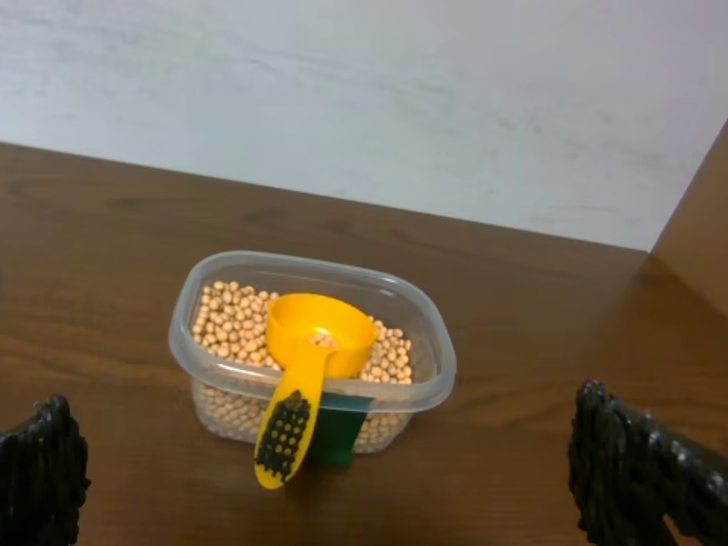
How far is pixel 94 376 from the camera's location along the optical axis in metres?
0.29

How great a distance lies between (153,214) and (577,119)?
0.51 m

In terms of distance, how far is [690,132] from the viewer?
2.179 ft

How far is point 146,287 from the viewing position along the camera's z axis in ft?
1.24

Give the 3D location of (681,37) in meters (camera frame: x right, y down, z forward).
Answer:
(0.364, -0.272, 0.600)

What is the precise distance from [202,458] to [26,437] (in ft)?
0.68

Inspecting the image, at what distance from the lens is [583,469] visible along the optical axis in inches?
3.55

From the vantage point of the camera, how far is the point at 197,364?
231mm

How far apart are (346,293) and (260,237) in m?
0.19

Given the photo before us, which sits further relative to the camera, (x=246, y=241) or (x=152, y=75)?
(x=152, y=75)

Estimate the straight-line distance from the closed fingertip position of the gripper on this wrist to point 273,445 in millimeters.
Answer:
103

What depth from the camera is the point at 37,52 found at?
0.48 metres

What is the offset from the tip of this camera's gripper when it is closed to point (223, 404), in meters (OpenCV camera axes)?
(-0.064, 0.035, 0.158)

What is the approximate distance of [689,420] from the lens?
1.389 ft

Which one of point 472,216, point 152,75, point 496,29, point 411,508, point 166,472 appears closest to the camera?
point 166,472

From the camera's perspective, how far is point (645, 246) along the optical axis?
0.75 meters

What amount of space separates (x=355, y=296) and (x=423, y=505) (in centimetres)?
13.4

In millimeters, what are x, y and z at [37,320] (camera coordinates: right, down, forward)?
(-225, 33, 316)

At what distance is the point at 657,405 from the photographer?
0.43 meters

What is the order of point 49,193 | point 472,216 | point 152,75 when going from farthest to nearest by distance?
point 472,216 > point 152,75 > point 49,193

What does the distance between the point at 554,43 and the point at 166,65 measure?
43.6 cm

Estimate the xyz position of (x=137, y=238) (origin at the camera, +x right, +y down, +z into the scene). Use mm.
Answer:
(-208, -31, 433)

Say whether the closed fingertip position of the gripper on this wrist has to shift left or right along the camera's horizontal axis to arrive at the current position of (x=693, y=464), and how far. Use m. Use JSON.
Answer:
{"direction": "right", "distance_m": 0.053}

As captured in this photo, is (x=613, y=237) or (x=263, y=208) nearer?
(x=263, y=208)

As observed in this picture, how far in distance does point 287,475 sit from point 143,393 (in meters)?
0.15

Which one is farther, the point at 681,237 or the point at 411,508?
the point at 681,237

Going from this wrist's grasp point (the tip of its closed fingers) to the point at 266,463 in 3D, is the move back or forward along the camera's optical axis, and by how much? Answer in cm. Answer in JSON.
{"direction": "forward", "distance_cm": 8.6}
